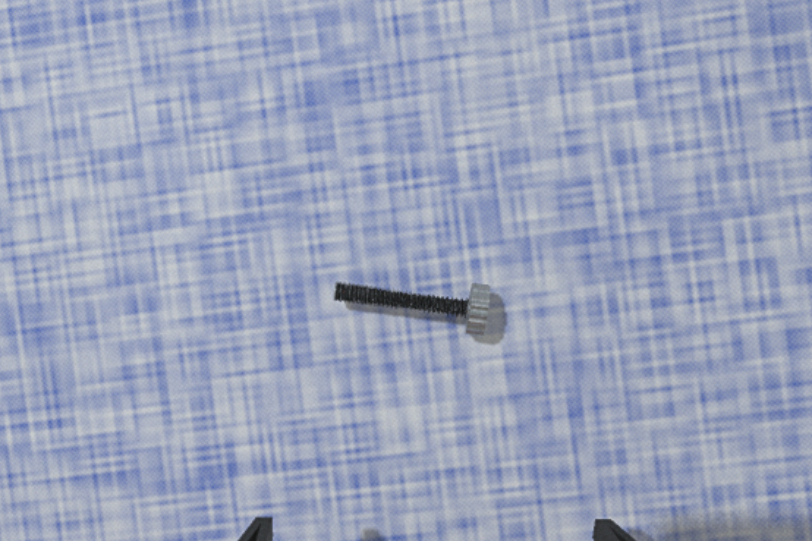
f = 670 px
**Question:** Does the bolt located at (422,304) lie closer than 8 cm to the tips of the claw? True or false?
**Answer:** True.

**Question:** What is the projected distance from the fingertips to the surface at (393,18) along the approach direction?
**Answer:** Roughly 6.9 cm.

**Question:** Checking: how far is the surface at (544,30) from my camera right now?
**Answer:** Roughly 15.9 cm.

**Question:** If I want the fingers aimed exactly at the surface at (393,18), how do I shift them without going forward?
**Answer:** Left: 0.5 cm / up: 9.6 cm.

**Question:** Operator question: is the surface at (544,30) on the right of the gripper? True or false?
**Answer:** True.

